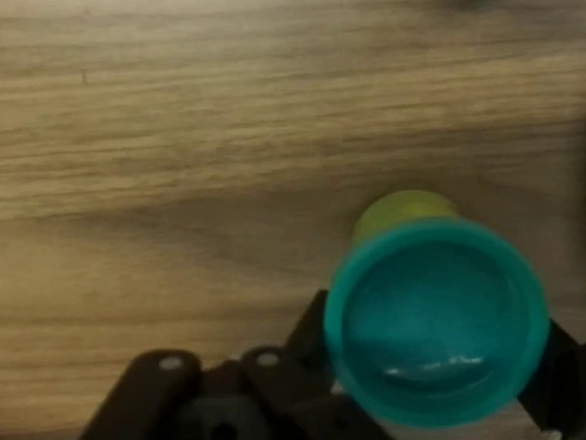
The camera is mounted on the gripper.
### Not the pixel distance, the real one: how far is the spot at pixel (41, 92) from the teal lid at pixel (437, 323)?
(1) 18.9 centimeters (2) 13.5 centimeters
(2) 13.5 centimeters

### Given the spot at pixel (573, 313) and the teal lid at pixel (437, 323), return the one farther from the camera.
(1) the teal lid at pixel (437, 323) (2) the spot at pixel (573, 313)
(2) the spot at pixel (573, 313)

### Distance of the spot at pixel (551, 75) from the lens?
(1) 17.3 centimeters (2) 8.7 centimeters
(1) 17.3 centimeters

### Depth estimate for the spot at pixel (41, 92), please.
(1) 9.5 centimeters (2) 18.5 centimeters
(2) 18.5 centimeters

### Please determine whether the spot at pixel (53, 341) is closer to the camera than the spot at pixel (497, 112).
(1) Yes (2) No
(2) No

